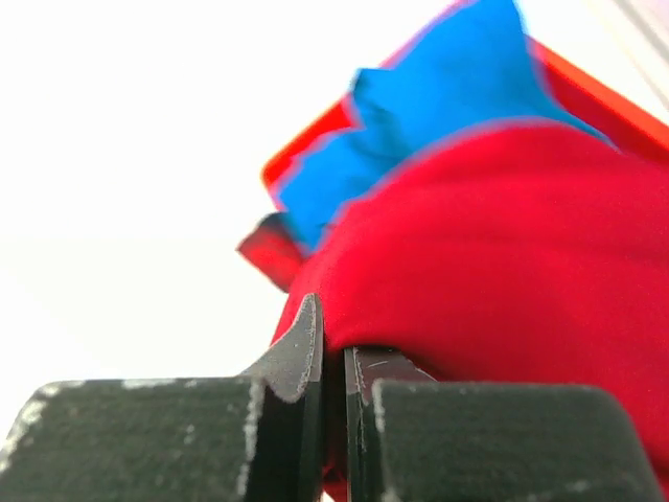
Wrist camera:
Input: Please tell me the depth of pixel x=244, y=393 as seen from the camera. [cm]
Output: 3 centimetres
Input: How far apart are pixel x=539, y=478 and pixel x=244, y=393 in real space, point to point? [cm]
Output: 2 centimetres
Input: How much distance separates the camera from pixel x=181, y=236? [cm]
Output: 60 centimetres
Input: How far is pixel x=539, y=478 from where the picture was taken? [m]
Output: 0.03 metres
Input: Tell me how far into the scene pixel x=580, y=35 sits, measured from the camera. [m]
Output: 0.39 metres
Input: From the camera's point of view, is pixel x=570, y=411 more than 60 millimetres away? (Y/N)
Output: N
